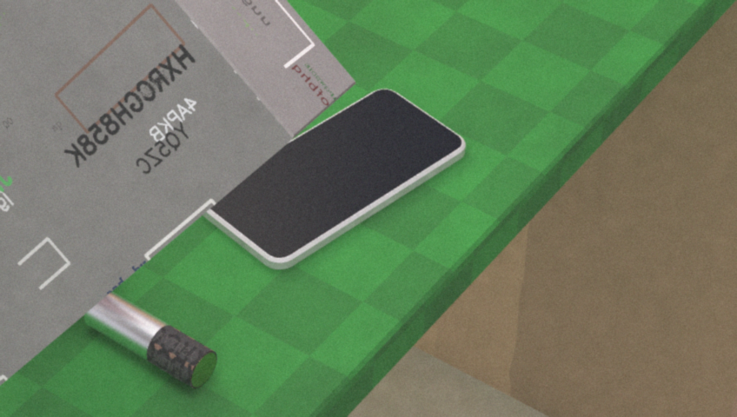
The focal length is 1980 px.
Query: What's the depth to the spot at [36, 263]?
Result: About 71.8cm from the camera.
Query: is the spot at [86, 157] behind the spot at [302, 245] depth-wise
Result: No.
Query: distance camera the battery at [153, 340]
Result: Somewhere near 97.4cm.
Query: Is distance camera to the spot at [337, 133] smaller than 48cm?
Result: No.
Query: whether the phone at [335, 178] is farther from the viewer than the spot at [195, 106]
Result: Yes.
